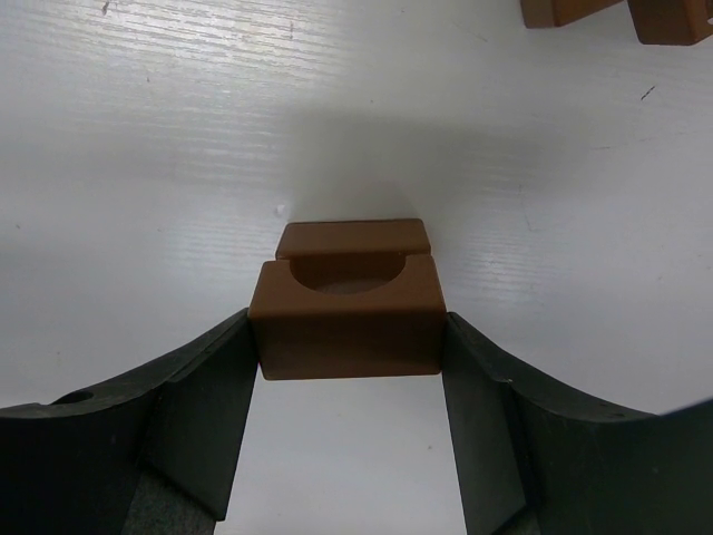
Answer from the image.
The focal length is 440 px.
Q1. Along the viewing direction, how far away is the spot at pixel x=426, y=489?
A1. Approximately 27.8 cm.

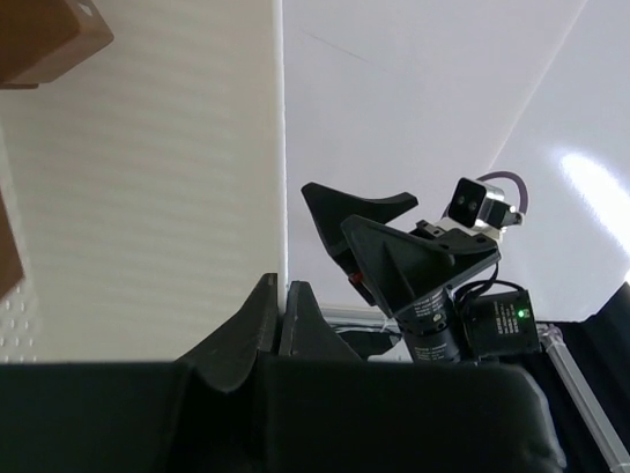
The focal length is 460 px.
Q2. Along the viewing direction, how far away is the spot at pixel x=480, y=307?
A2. Approximately 40.7 cm.

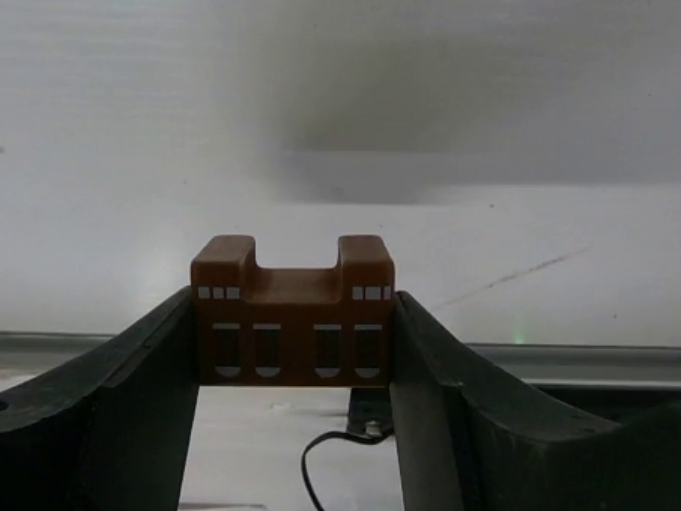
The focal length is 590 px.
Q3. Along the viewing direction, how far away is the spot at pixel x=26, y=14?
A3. Approximately 12.7 cm.

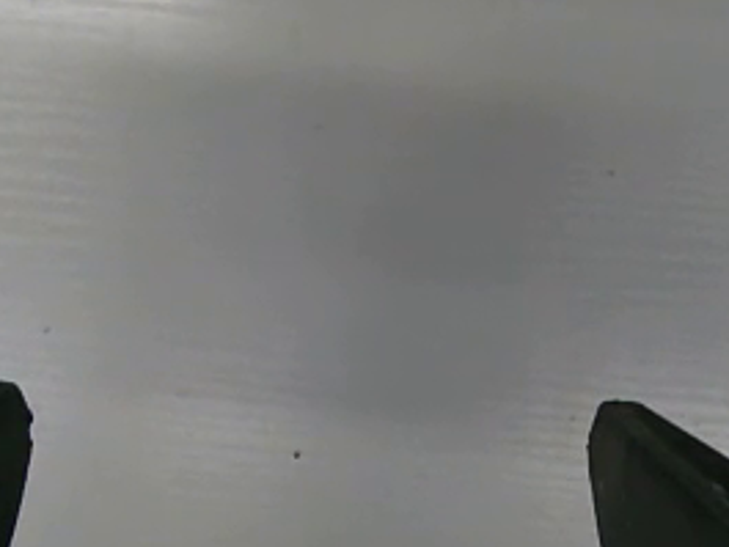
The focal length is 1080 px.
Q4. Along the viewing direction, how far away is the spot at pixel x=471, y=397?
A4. Approximately 30.4 cm.

